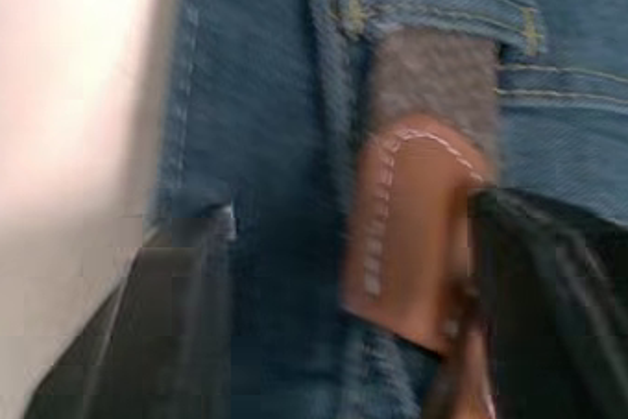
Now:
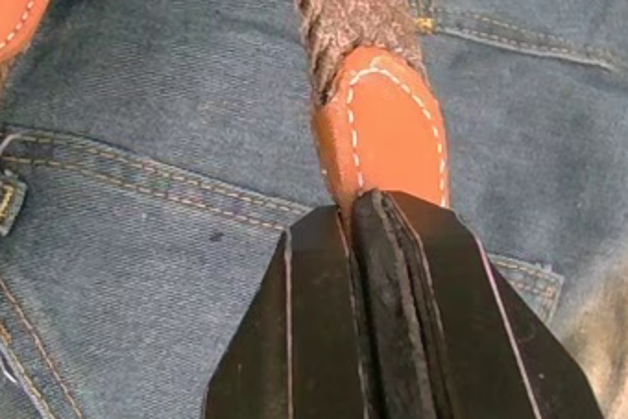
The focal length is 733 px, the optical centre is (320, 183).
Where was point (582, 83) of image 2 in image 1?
out of view
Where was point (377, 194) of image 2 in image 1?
moved
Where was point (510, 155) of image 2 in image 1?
out of view
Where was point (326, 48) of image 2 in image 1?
moved
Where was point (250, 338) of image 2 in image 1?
on the gripper
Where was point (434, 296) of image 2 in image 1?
on the gripper
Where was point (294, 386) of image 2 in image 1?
on the gripper
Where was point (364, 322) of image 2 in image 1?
on the gripper
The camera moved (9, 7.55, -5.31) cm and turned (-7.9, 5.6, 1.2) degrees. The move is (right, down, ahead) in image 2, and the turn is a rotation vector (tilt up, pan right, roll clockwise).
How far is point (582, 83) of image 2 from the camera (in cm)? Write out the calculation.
Match in image 1: out of view, so can't triangulate
Estimated depth ≈ 28.6 cm
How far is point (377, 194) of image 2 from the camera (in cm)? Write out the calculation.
Match in image 1: it moved, so can't triangulate
Estimated depth ≈ 9.1 cm
